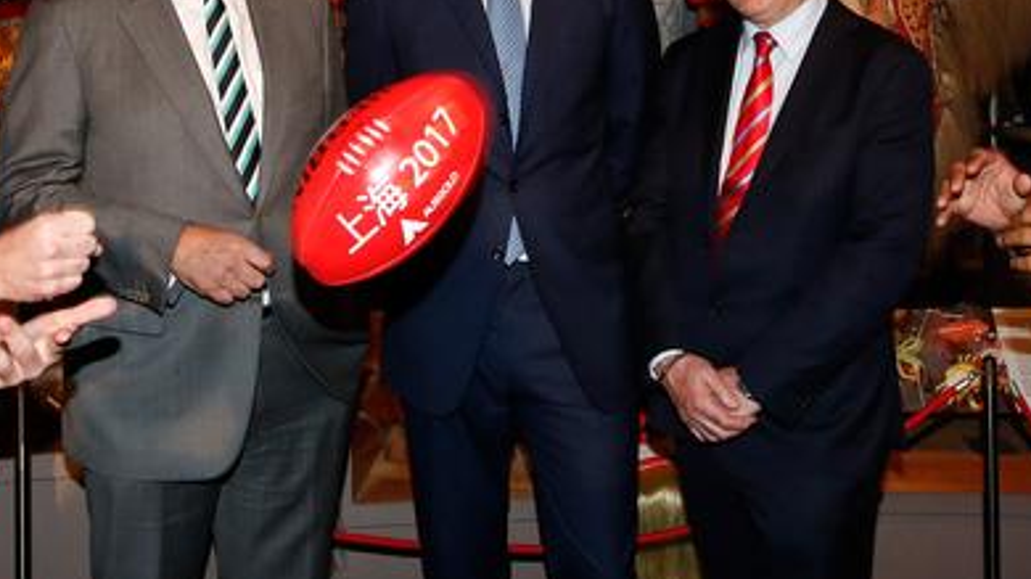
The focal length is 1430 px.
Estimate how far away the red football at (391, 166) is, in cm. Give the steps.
Edge pixels: (297, 266), (479, 84)
Actual size ≈ 35.1 cm
Size in the image = √((479 - 297)² + (266 - 84)²) = 257 px
Depth = focal length · actual size / size in the image = 1430 · 35.1 / 257 = 195.3 cm
